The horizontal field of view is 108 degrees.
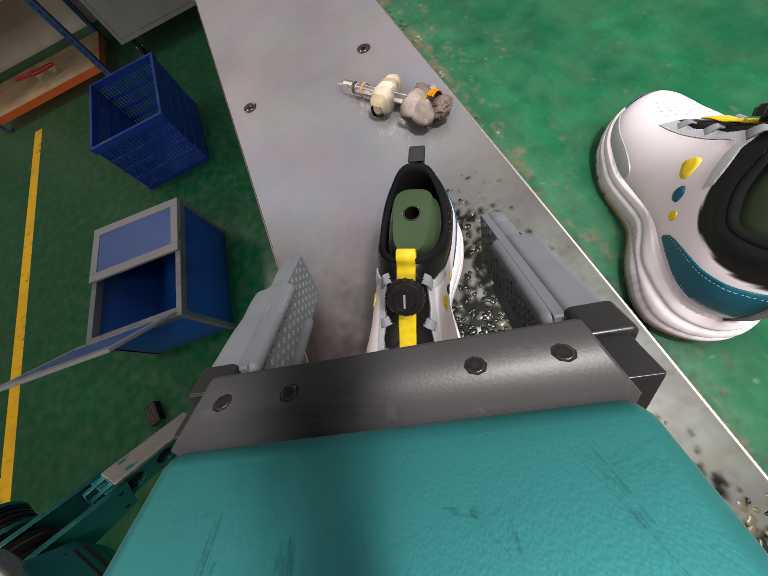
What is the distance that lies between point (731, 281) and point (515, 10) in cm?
42.7

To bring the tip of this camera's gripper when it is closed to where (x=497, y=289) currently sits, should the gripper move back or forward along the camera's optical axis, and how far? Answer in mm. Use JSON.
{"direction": "back", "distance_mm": 27}

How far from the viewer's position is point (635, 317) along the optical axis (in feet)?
0.755

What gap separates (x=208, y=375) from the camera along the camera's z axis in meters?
0.089

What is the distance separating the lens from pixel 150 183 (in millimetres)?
1517

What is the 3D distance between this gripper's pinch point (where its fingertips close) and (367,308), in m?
0.132

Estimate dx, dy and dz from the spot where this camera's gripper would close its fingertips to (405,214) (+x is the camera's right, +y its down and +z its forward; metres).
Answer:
(0.010, -0.033, 0.034)

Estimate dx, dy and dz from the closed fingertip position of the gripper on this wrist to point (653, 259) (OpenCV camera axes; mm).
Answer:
(205, -6, 63)

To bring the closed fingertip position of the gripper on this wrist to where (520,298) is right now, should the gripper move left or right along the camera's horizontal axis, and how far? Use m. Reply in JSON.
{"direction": "right", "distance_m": 0.046}

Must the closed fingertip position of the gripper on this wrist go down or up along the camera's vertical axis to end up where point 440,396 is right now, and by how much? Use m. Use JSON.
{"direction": "down", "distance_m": 0.038}

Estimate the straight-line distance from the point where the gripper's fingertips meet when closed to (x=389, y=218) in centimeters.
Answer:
6.5

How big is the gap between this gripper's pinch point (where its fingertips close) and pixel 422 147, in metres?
0.098

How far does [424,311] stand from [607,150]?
249mm

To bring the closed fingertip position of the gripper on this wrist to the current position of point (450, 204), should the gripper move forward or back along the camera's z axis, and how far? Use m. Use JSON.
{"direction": "forward", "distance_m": 0.060}

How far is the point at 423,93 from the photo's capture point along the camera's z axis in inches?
12.31

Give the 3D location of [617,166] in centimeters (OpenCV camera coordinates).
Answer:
(21.0, -10.9, 25.0)

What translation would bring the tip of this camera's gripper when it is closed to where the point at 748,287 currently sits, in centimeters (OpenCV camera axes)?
(20.9, 1.6, 1.0)

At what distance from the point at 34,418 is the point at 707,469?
6.847ft

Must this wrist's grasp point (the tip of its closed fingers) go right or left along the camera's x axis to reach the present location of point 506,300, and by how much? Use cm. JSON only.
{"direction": "right", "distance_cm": 4.7}

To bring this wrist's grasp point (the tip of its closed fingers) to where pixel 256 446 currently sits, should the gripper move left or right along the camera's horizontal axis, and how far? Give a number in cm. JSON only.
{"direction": "left", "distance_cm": 3.1}
